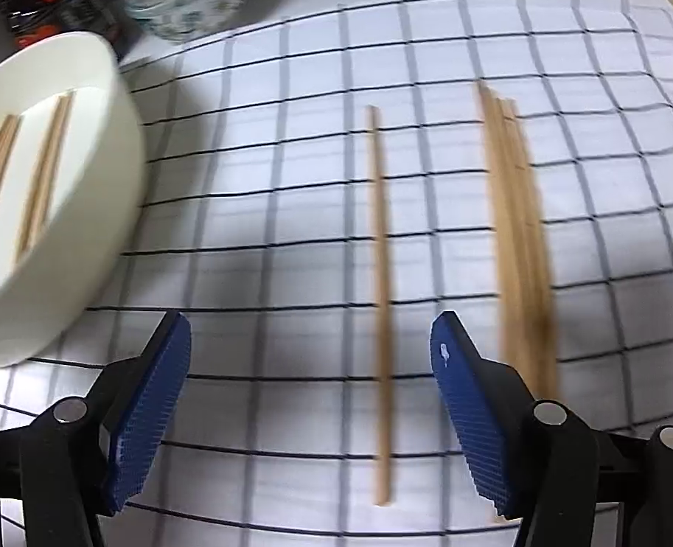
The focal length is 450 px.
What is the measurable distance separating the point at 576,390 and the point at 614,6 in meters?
0.290

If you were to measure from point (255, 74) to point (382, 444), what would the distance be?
0.269m

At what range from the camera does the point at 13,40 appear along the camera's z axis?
396mm

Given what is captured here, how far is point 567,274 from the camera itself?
0.218 m

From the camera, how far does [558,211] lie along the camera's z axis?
23.2 centimetres

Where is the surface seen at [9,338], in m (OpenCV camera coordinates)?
(-0.185, 0.043, 0.210)

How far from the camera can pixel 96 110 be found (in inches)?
12.44

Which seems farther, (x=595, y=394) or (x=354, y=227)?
(x=354, y=227)

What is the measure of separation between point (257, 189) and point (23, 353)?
18.6 cm

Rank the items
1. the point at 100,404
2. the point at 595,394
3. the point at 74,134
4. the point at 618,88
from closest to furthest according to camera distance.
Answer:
the point at 100,404, the point at 595,394, the point at 618,88, the point at 74,134

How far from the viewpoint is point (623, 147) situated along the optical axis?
0.236m

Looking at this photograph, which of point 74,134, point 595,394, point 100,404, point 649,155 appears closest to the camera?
point 100,404

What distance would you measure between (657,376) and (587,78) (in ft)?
0.675

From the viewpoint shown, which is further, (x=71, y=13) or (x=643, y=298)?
(x=71, y=13)

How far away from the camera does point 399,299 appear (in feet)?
0.761

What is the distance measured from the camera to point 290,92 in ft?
1.007

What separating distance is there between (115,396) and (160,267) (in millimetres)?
200

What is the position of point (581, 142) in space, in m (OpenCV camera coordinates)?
(0.154, -0.076, 0.245)

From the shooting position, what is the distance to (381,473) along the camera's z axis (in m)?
0.197

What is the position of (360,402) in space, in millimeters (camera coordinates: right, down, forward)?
(12, 62, 214)

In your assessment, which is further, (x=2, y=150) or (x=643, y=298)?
(x=2, y=150)

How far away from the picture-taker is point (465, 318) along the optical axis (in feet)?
0.725

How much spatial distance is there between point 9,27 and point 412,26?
376 mm
